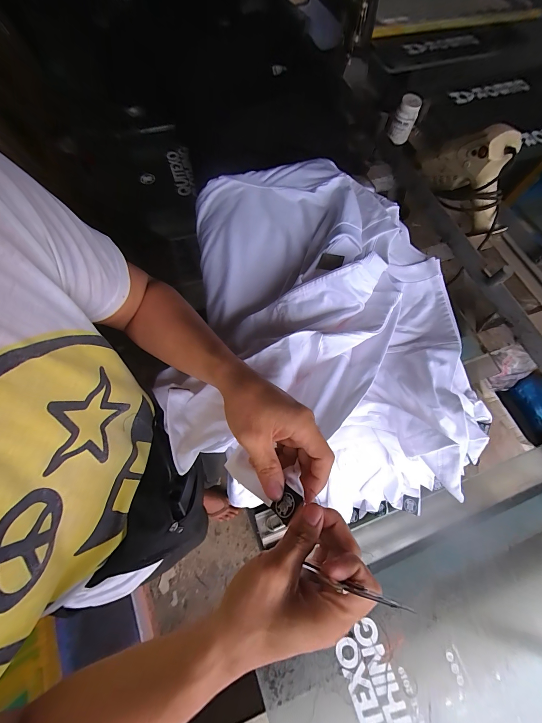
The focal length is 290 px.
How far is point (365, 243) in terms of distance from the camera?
1.647 ft

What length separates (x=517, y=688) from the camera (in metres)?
0.410

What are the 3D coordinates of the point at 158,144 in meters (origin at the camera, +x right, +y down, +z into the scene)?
(-0.321, -0.617, 0.835)

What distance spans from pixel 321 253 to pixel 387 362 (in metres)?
0.203

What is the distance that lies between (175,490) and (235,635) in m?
0.212

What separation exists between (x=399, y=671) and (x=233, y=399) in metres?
0.472

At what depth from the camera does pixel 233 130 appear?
4.200ft

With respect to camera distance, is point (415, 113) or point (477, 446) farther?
point (415, 113)

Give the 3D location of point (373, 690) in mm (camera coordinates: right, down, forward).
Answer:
(139, 448, 400)

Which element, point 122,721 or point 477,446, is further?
point 477,446

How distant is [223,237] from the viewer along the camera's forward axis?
53.2 cm

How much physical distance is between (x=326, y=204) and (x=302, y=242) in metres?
0.090

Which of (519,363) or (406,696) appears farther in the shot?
(519,363)

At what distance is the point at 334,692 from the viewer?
396 millimetres

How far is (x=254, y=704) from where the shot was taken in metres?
0.899

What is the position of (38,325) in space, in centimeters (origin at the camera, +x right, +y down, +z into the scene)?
(-18.1, -2.8, 22.8)

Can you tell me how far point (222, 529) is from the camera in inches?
49.86

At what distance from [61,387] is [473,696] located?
0.648m

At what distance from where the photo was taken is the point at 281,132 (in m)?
1.180

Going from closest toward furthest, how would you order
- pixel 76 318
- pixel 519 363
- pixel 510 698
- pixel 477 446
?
1. pixel 76 318
2. pixel 477 446
3. pixel 510 698
4. pixel 519 363

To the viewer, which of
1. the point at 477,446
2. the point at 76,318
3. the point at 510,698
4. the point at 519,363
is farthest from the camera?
the point at 519,363

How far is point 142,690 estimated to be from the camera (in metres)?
0.226

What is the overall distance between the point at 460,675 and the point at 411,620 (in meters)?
0.084
